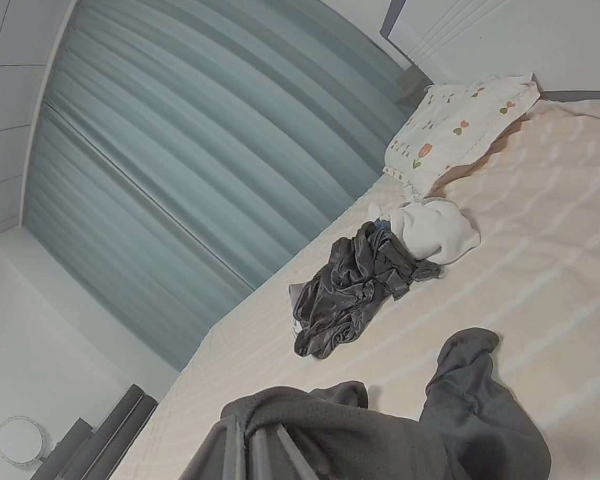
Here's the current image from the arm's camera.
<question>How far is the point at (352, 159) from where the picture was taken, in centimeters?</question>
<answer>roughly 162.7 centimeters</answer>
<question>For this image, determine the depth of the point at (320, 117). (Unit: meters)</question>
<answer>roughly 1.562 meters</answer>
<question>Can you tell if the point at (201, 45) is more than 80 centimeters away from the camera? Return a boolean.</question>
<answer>true</answer>
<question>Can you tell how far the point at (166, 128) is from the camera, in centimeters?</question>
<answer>roughly 167.6 centimeters</answer>
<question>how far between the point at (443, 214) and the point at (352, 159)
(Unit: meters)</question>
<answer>roughly 1.229 meters</answer>
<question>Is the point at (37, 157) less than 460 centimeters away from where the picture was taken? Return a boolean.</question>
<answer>true</answer>
